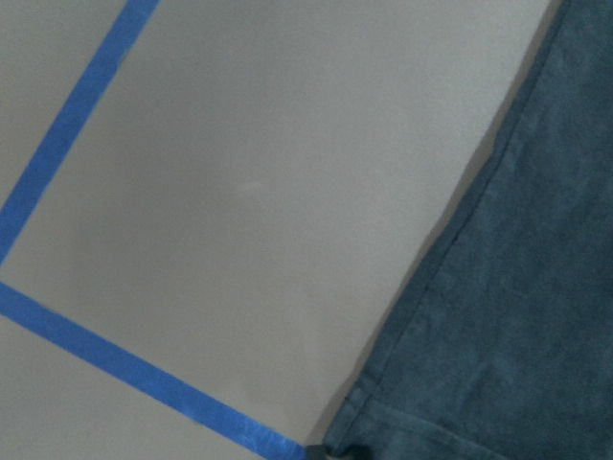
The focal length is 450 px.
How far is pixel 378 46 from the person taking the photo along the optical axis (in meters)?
0.165

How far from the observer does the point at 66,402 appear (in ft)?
0.512

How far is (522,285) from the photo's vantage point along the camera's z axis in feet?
0.535

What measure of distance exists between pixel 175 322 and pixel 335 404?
0.065 m

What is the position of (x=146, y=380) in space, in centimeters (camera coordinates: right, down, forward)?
(-5.7, 5.2, 15.8)

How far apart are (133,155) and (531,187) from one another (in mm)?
146

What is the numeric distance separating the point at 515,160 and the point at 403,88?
49mm

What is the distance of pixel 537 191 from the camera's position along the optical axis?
6.48 inches

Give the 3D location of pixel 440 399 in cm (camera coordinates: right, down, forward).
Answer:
(4.8, 6.0, 16.0)

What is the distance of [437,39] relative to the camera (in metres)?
0.166

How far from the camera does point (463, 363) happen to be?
0.527ft

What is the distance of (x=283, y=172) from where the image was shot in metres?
0.162

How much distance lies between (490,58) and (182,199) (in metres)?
0.126

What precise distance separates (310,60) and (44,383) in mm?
149

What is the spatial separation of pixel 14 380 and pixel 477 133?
0.188 m

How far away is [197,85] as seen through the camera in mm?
162

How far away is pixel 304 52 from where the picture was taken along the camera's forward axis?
0.164 m

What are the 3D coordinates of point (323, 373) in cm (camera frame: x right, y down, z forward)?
(0.6, 5.1, 16.1)
